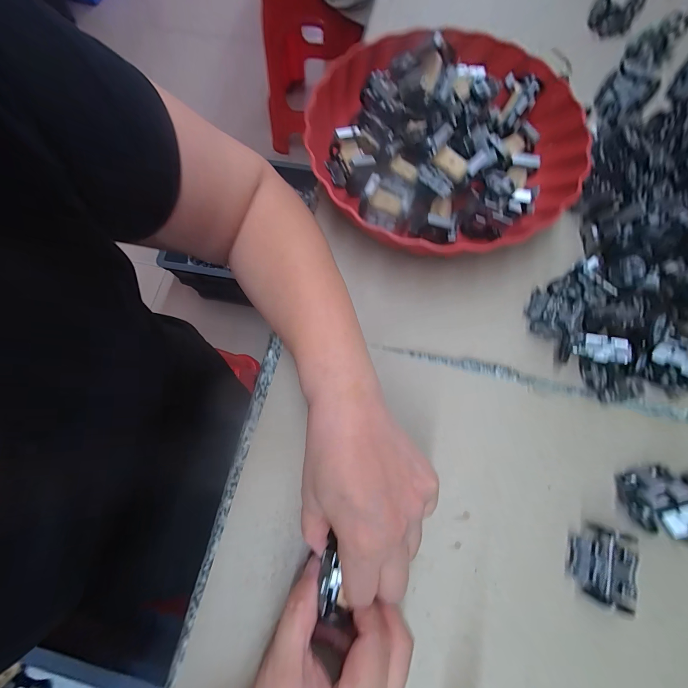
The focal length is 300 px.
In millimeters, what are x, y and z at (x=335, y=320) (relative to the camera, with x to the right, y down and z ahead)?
(-6, -15, 205)

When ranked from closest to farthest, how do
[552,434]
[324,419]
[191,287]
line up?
[324,419] → [552,434] → [191,287]

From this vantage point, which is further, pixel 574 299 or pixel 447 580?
pixel 574 299

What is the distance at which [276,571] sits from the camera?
224mm

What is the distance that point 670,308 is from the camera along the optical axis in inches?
10.58

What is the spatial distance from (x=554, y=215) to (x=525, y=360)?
121 millimetres

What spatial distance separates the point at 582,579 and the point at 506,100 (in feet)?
1.368

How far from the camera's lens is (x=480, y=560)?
8.86 inches

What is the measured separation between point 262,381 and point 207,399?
0.496 feet

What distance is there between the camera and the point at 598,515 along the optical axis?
228 millimetres

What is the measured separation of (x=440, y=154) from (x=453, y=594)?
1.094ft

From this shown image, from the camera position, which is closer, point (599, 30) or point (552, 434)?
point (552, 434)

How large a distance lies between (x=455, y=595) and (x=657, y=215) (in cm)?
36.0

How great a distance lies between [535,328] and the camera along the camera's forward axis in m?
0.264

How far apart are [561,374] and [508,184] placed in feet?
0.553

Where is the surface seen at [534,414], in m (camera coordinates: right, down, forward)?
(0.158, 0.059, 0.254)

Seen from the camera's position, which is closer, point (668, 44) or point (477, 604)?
point (477, 604)

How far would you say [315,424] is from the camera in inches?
7.30

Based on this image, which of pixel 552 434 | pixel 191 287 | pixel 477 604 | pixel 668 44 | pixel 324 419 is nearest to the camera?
pixel 324 419

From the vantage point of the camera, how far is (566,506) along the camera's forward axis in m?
0.231

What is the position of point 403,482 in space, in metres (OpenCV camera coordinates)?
(0.035, 0.081, 0.177)

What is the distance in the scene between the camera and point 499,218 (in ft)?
0.866

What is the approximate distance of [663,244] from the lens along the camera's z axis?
10.62 inches
